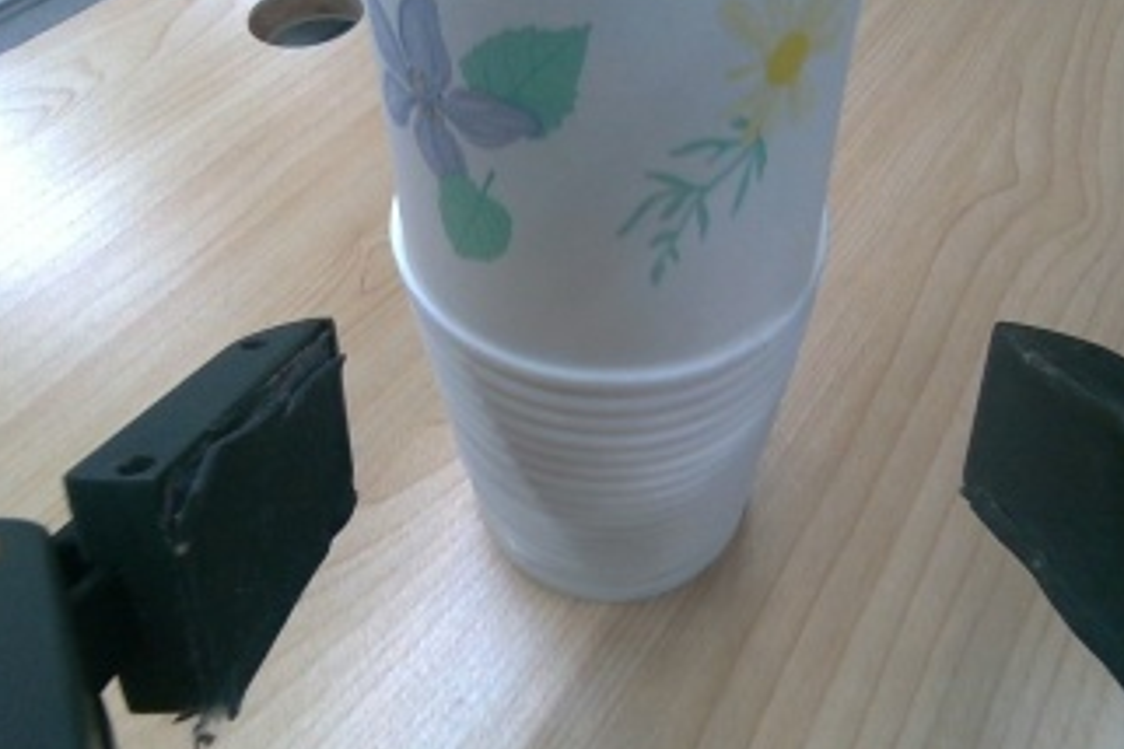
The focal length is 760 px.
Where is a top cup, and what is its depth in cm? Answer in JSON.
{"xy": [614, 82], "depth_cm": 7.4}
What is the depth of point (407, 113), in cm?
8.8
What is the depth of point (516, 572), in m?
0.190
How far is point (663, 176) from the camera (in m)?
0.082
